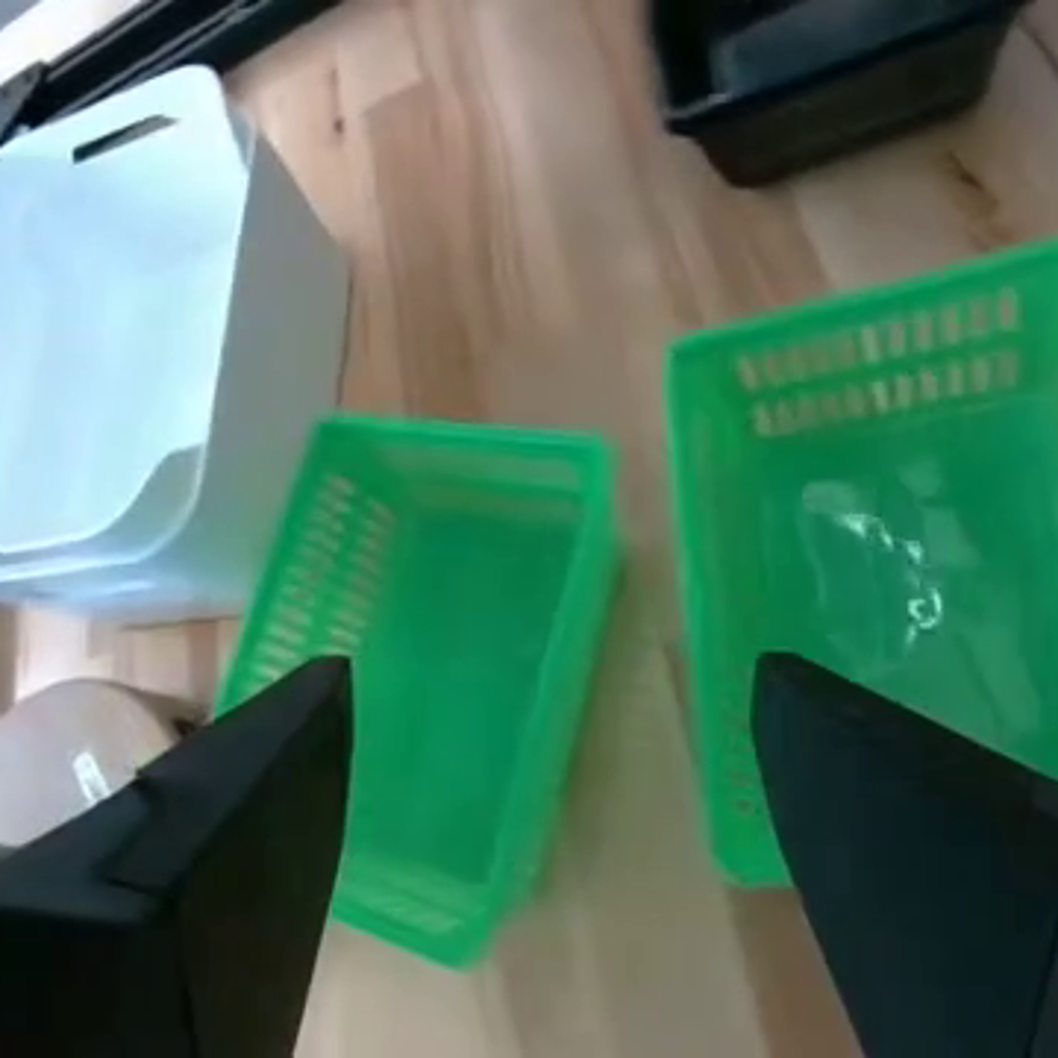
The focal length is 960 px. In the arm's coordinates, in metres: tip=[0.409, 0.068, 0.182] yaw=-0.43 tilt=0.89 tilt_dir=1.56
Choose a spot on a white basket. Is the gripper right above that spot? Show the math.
White basket: at (130, 351)
Where the gripper would land: (833, 868)
Gap right in the picture ≈ -0.298 m
Gap up in the picture ≈ 0.262 m
Picture right, in the arm's axes = (cos(yaw), sin(yaw)) = (cos(-0.43), sin(-0.43)) = (0.909, -0.417)
Picture up, in the arm's axes = (-sin(yaw), cos(yaw)) = (0.417, 0.909)
Move = gap right * picture right + gap up * picture up = -0.298 * (0.909, -0.417) + 0.262 * (0.417, 0.909) = (-0.162, 0.362) m
Target = tip + move = (0.409, 0.068) + (-0.162, 0.362) = (0.247, 0.430) m
Length of the move = sqrt((-0.162)^2 + 0.362^2) = 0.397 m
Lined up (within 0.02 m)? 0.397 >= 0.02, so no
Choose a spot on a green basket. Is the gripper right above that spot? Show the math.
Green basket: at (938, 533)
Where the gripper would land: (833, 868)
Gap right in the picture ≈ 0.045 m
Gap up in the picture ≈ 0.094 m
Picture right, in the arm's axes = (cos(yaw), sin(yaw)) = (cos(-0.43), sin(-0.43)) = (0.909, -0.417)
Picture up, in the arm's axes = (-sin(yaw), cos(yaw)) = (0.417, 0.909)
Move = gap right * picture right + gap up * picture up = 0.045 * (0.909, -0.417) + 0.094 * (0.417, 0.909) = (0.080, 0.067) m
Target = tip + move = (0.409, 0.068) + (0.080, 0.067) = (0.489, 0.135) m
Length of the move = sqrt(0.080^2 + 0.067^2) = 0.104 m
Lined up (within 0.02 m)? 0.104 >= 0.02, so no
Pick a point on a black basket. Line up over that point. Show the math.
Black basket: at (803, 77)
Where the gripper would land: (833, 868)
Gap right in the picture ≈ 0.036 m (measured parallel to the ground, though from here the point appears left of the landing spot)
Gap up in the picture ≈ 0.236 m
Picture right, in the arm's axes = (cos(yaw), sin(yaw)) = (cos(-0.43), sin(-0.43)) = (0.909, -0.417)
Picture up, in the arm's axes = (-sin(yaw), cos(yaw)) = (0.417, 0.909)
Move = gap right * picture right + gap up * picture up = 0.036 * (0.909, -0.417) + 0.236 * (0.417, 0.909) = (0.131, 0.200) m
Target = tip + move = (0.409, 0.068) + (0.131, 0.200) = (0.540, 0.268) m
Length of the move = sqrt(0.131^2 + 0.200^2) = 0.239 m
Lined up already (within 0.02 m)? 0.239 >= 0.02, so no
